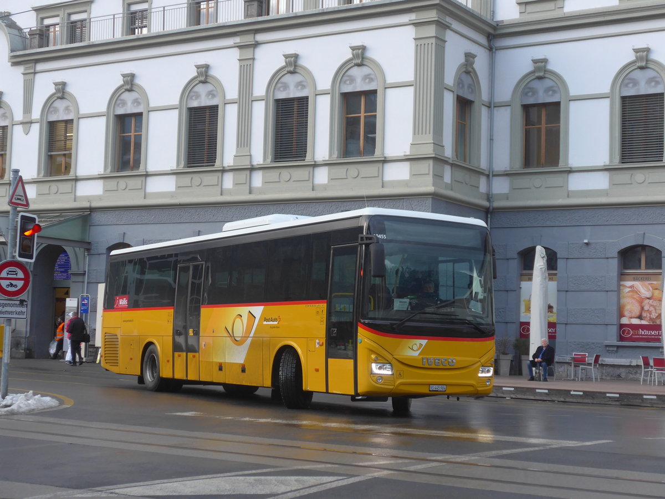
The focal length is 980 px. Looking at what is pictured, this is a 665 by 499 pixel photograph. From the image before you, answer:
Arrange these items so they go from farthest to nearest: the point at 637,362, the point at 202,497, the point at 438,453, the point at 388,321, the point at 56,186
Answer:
the point at 56,186, the point at 637,362, the point at 388,321, the point at 438,453, the point at 202,497

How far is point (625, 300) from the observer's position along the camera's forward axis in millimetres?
26891

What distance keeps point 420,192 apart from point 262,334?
992 centimetres

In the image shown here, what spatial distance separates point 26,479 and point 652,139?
2201 cm

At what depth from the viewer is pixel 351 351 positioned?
14430mm

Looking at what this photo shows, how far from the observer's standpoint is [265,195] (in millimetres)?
28656

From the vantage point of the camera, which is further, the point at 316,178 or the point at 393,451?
the point at 316,178

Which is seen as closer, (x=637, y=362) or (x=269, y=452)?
(x=269, y=452)

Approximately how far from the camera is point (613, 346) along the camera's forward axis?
87.8 ft

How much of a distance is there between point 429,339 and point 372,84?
14238mm

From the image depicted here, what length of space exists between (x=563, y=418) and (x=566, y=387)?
7.32 metres

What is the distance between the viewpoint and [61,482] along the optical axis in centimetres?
858

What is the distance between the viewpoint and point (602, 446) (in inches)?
446

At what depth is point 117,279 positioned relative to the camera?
22422 millimetres

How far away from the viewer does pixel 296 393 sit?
1605cm

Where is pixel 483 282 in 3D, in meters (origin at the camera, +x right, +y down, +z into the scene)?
(2.30, 0.50, 14.98)

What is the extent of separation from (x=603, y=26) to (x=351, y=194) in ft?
27.9

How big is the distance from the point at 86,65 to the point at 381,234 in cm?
2161

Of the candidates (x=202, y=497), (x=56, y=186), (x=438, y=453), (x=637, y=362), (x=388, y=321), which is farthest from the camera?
(x=56, y=186)

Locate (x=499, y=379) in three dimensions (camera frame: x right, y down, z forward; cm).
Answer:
(434, 338, 2555)

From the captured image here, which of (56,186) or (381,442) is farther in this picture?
(56,186)

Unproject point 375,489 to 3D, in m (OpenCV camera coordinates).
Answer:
(0.35, 1.99, 8.11)

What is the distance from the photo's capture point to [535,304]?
25.6 meters
